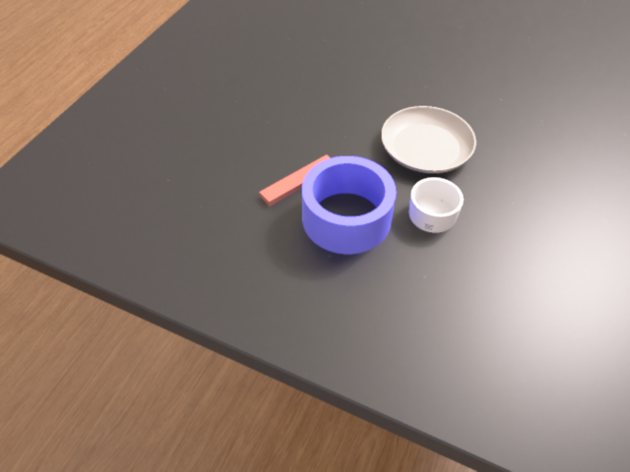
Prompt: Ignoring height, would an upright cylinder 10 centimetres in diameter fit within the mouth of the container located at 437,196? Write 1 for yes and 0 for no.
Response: 0

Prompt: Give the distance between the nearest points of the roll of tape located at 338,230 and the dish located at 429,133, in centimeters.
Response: 5

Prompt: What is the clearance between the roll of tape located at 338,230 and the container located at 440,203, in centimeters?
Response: 2

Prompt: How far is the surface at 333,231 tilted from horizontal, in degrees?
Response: 90

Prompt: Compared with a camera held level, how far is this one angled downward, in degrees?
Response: 52

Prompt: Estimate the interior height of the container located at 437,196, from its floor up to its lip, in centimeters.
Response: 3

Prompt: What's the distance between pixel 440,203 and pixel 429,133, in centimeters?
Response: 12

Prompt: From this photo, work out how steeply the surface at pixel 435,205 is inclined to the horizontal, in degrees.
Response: 0

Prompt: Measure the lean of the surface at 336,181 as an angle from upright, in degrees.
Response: 0

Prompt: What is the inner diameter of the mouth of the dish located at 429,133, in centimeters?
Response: 11

